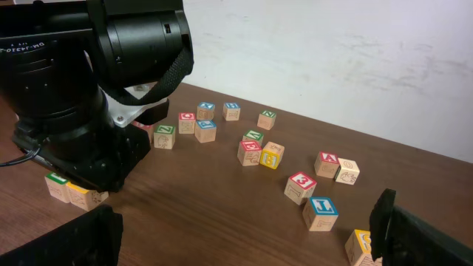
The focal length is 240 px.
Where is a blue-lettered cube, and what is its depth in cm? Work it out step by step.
Location: (205, 128)
Opposite edges: (205, 120), (205, 142)
Size in pixels = 142 - 120 = 22 px
True size: about 4.0 cm
Depth = focal length * true size / size in pixels = 240 * 4.0 / 22 = 43.6 cm
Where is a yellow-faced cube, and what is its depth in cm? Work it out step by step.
Location: (273, 151)
Opposite edges: (267, 165), (276, 144)
Size in pixels = sqrt((276 - 267)^2 + (165 - 144)^2) = 23 px
True size: about 3.9 cm
Depth = focal length * true size / size in pixels = 240 * 3.9 / 23 = 40.7 cm
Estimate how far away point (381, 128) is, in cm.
56.7
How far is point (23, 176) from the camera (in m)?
0.316
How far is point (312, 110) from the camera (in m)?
0.606
